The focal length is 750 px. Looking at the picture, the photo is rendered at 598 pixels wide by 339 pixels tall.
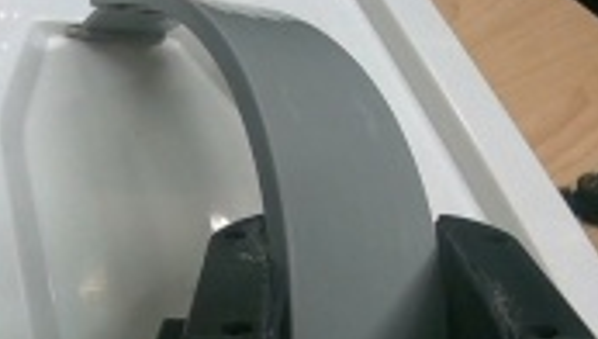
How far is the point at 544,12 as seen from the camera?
0.535 metres

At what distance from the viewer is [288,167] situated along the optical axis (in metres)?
0.087

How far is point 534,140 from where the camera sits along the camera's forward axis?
42.8cm

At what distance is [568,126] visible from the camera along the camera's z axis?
44.7 centimetres

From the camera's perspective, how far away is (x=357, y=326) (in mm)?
81

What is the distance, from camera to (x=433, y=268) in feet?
0.294

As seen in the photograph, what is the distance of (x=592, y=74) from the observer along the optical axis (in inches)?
19.48
